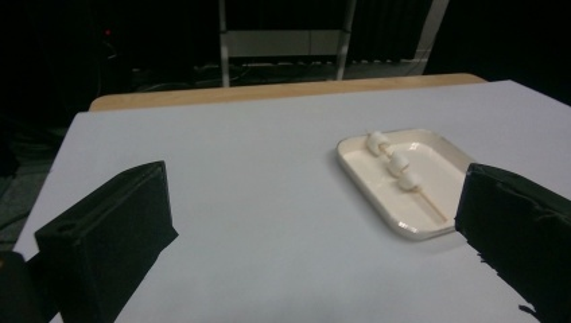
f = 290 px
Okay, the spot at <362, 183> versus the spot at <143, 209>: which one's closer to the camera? spot at <143, 209>
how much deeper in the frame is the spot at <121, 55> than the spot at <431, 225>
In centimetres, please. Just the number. 138.3
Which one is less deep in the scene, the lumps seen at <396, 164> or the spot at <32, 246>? spot at <32, 246>
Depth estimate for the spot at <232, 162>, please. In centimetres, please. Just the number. 33.3
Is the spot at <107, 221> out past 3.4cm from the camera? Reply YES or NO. YES
